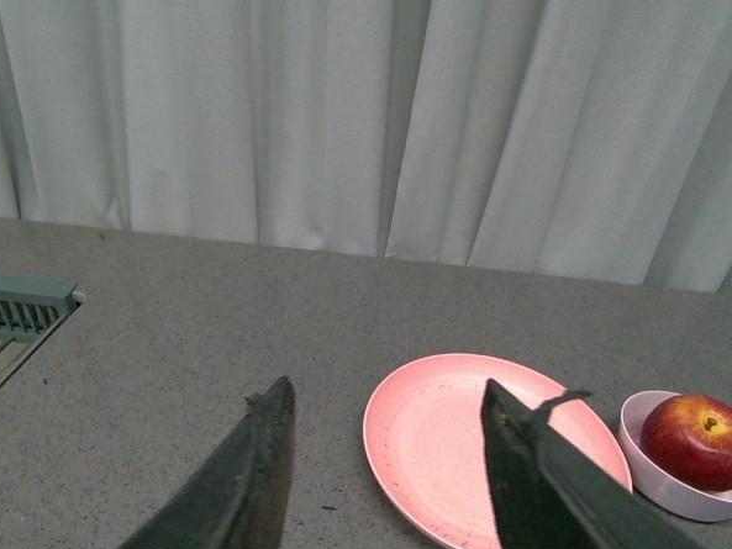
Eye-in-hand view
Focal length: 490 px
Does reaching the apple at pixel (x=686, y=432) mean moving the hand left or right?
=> right
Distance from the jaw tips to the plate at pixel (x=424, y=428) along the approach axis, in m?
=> 0.265 m
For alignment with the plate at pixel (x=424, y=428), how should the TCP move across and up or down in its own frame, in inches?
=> right 2.9 in, then down 10.5 in
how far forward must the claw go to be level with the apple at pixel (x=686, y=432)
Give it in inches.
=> 8.5 in
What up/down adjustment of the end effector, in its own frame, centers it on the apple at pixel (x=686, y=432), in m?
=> down 0.225 m
